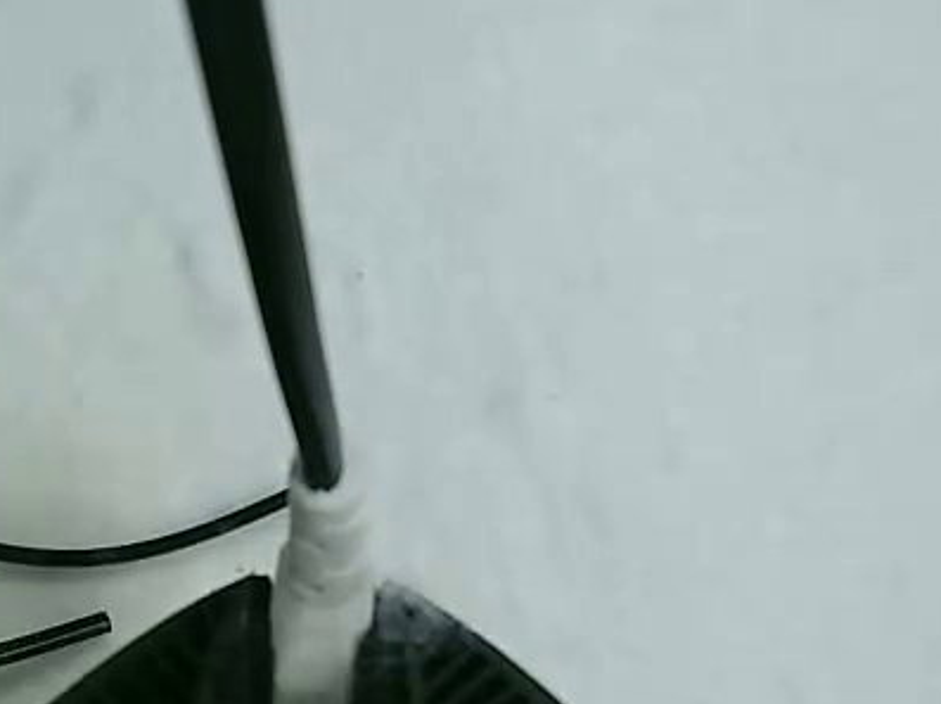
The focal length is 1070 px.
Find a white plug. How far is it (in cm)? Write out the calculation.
Pixel: (321, 536)
Edge pixels: (274, 626), (360, 638)
Apparent span = sqrt((360 - 274)**2 + (638 - 626)**2) = 87 px
True span ~ 1.0 cm
Depth = focal length * true span / apparent span = 1070 * 1.0 / 87 = 12.3 cm
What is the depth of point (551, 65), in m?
0.230
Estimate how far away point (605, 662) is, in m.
0.202
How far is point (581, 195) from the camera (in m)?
0.224
